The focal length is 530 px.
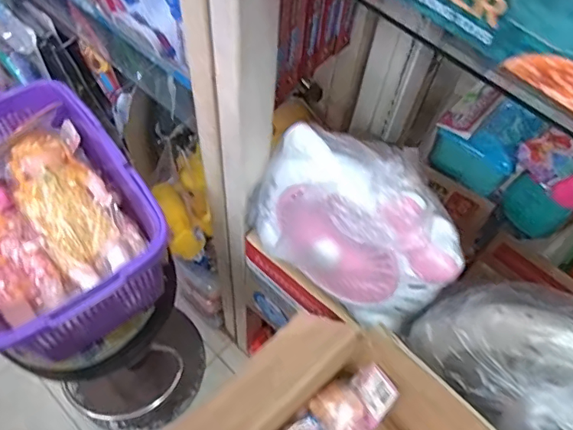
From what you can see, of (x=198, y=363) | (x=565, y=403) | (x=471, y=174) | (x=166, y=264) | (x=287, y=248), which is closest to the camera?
(x=565, y=403)

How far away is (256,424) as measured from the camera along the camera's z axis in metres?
0.569

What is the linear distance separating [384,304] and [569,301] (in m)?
0.213

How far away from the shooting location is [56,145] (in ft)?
2.797

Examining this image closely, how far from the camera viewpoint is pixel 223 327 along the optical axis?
143.1 cm

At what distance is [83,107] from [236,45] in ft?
1.397

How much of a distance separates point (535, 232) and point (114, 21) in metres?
0.816

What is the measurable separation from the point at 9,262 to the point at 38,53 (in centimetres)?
50.9

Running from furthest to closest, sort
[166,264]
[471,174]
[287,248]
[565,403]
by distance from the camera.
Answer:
[471,174] > [166,264] > [287,248] > [565,403]

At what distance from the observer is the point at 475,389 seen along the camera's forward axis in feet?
2.041

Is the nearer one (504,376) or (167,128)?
(504,376)

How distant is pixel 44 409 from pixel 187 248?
0.702 m

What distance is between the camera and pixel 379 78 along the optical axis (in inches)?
34.09

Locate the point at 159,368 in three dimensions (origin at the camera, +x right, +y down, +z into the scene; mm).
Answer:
(-343, 413, 1402)

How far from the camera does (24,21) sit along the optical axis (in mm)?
1047

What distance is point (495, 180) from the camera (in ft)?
3.500

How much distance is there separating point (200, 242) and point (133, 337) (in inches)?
10.22

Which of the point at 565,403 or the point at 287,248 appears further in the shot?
the point at 287,248

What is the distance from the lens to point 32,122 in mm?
812

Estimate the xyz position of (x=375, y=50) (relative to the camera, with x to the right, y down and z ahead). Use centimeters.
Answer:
(13.9, -26.1, 84.0)

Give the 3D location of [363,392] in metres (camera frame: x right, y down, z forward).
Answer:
(0.099, 0.230, 0.690)

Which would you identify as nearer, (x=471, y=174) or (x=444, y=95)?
(x=471, y=174)

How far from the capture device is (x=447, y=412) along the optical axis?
2.208 feet
